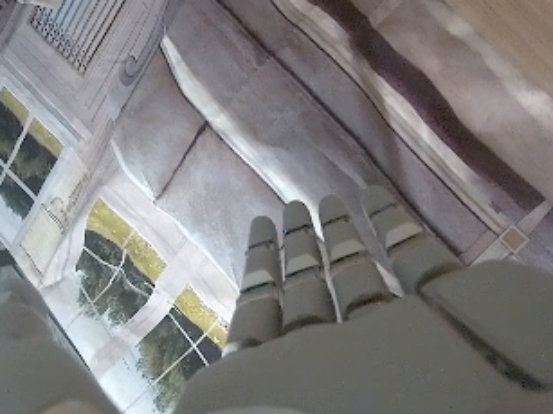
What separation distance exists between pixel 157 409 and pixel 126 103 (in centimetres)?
49.2

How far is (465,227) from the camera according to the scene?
1.780 feet

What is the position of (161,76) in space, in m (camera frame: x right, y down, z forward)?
(-0.171, -0.175, 0.600)

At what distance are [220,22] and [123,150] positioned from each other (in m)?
0.228

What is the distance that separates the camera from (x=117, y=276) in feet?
2.363

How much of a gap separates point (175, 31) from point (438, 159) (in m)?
0.401

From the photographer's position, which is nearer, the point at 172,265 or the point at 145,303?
the point at 172,265

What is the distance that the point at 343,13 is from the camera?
21.37 inches

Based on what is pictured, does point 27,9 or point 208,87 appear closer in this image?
point 208,87

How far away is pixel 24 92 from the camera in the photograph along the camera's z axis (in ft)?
2.463

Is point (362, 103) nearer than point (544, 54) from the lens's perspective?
No

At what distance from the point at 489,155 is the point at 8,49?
2.729 feet

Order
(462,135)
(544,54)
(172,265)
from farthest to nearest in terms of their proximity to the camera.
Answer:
(172,265) > (462,135) > (544,54)

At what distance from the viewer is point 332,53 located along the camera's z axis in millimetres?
537

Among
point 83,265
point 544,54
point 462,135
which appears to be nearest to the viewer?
point 544,54

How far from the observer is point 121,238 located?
64.6 cm

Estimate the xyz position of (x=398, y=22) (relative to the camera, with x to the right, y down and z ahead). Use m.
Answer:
(0.156, -0.215, 0.534)

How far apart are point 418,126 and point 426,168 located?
0.050m

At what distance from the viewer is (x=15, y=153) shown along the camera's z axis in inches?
30.49

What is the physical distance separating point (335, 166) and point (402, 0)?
211mm

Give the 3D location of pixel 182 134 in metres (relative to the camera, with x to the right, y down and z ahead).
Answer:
(-0.135, -0.094, 0.576)

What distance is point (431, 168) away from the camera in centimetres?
53.8

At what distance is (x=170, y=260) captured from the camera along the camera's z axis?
2.051 feet
